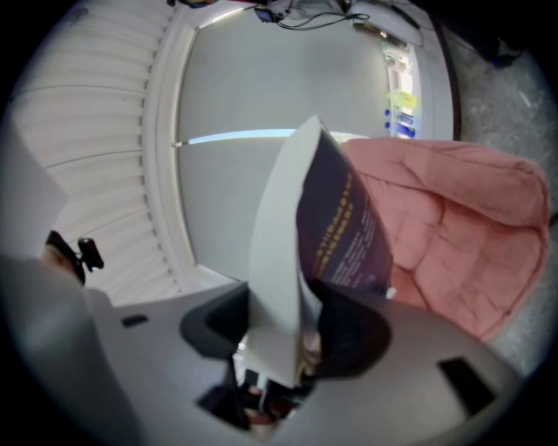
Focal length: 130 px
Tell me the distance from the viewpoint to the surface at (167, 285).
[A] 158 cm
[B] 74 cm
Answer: A
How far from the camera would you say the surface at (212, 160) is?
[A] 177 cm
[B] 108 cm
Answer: B
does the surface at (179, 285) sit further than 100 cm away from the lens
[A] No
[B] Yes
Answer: B
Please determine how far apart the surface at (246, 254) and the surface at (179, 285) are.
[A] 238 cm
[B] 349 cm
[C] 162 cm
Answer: C
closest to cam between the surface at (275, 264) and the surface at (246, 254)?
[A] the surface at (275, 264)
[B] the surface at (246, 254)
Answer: A
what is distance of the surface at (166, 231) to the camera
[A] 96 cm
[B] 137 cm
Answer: B
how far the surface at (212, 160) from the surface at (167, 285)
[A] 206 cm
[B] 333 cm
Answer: A
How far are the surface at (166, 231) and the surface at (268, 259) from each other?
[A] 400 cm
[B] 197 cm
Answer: B
